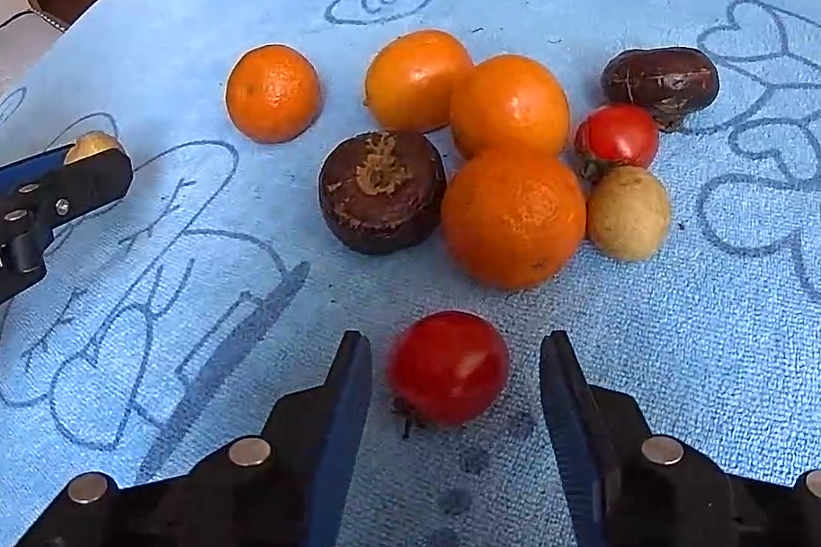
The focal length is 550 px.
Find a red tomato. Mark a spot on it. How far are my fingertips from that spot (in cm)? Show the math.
Where the fingertips would meet: at (455, 361), depth ≈ 12.9 cm
Red tomato: at (449, 367), depth ≈ 12.1 cm
Forward = object depth - fingertip depth = 12.1 - 12.9 = -0.8 cm
Right of the fingertips ≈ -0.2 cm
Down from the fingertips ≈ -0.1 cm
Straight-line distance = sqrt(forward^2 + right^2 + down^2) = sqrt((-0.8)^2 + (-0.2)^2 + (-0.1)^2) = 0.8 cm
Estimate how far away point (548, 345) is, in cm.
11.1
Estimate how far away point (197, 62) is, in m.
0.277
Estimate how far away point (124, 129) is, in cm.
25.0
